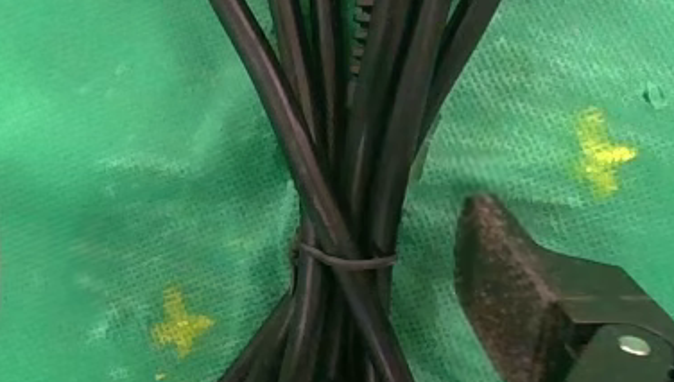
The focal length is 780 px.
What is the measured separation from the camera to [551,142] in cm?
16.0

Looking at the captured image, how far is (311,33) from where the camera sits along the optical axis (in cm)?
14.4

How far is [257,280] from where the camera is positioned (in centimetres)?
16.0

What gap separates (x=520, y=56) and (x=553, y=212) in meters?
0.031

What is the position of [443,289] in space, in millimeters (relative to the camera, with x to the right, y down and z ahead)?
(21, 20, 166)

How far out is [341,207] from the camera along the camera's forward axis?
14.0 centimetres

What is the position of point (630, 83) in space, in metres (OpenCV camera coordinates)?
(0.053, -0.020, 0.160)

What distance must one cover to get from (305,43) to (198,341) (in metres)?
0.066

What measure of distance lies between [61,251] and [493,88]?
94 mm

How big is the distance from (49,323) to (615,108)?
0.401 feet

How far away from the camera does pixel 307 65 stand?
0.142 m

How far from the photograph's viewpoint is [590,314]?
0.125 meters

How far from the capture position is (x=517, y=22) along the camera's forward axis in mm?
158

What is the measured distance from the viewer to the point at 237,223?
6.21 inches

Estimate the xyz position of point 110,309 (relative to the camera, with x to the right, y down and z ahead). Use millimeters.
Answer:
(-49, 26, 163)

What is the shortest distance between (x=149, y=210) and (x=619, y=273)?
86 millimetres

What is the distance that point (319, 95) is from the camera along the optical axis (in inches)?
5.66

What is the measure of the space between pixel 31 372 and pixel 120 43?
75mm
